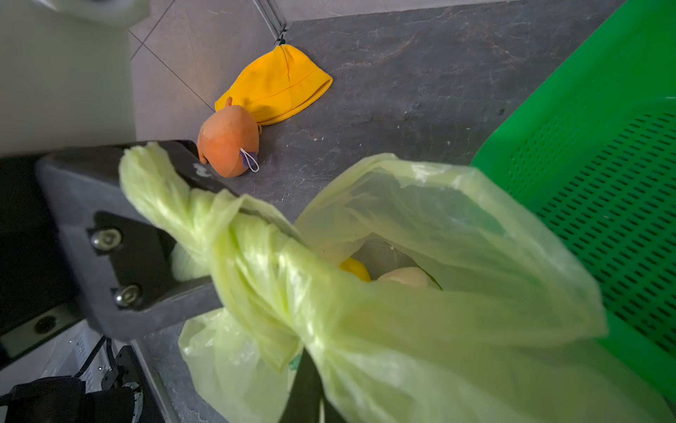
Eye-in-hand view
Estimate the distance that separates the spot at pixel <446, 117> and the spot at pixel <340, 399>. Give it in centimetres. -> ~33.9cm
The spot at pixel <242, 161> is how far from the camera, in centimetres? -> ~39.3cm
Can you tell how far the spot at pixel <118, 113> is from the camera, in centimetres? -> ~10.4cm
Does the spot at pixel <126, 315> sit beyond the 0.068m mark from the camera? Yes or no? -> yes
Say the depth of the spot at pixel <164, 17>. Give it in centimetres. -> ~46.7cm
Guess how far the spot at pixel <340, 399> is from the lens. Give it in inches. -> ~2.4in
